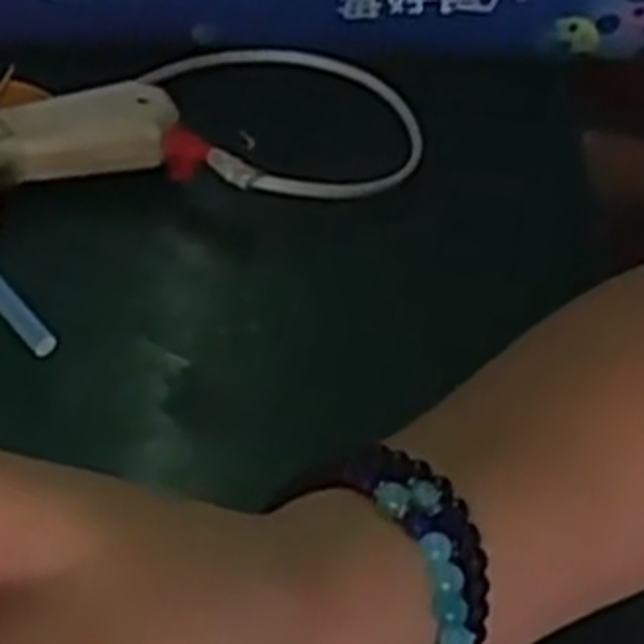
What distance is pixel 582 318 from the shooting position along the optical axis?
33.7 cm

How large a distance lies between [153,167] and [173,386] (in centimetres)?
9.7

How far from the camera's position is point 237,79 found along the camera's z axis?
20.45 inches

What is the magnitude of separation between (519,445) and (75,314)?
0.173 meters

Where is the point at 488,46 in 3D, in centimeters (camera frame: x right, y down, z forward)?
(6.9, -11.5, 54.3)

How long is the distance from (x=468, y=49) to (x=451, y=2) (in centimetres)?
3.1

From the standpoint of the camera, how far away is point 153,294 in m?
0.426

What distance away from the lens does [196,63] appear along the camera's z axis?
51.2cm

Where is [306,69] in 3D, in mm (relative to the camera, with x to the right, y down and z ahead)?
(-7, -104, 532)

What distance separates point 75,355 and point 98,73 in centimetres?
17.6

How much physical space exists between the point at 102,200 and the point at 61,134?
1.10 inches

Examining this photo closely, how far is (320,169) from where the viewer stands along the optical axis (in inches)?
18.51

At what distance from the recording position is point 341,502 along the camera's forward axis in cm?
24.9

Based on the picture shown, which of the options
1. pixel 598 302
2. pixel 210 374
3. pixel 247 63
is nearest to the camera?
pixel 598 302

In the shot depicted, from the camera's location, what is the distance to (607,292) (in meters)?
0.349

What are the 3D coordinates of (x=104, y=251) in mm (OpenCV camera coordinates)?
(-74, -24, 432)

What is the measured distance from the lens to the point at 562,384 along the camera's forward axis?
1.005 feet

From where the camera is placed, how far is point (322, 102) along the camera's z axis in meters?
0.517

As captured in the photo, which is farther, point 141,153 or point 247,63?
point 247,63

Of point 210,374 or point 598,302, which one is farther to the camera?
point 210,374

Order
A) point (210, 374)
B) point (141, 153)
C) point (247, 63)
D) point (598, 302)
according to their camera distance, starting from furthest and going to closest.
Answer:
point (247, 63) → point (141, 153) → point (210, 374) → point (598, 302)
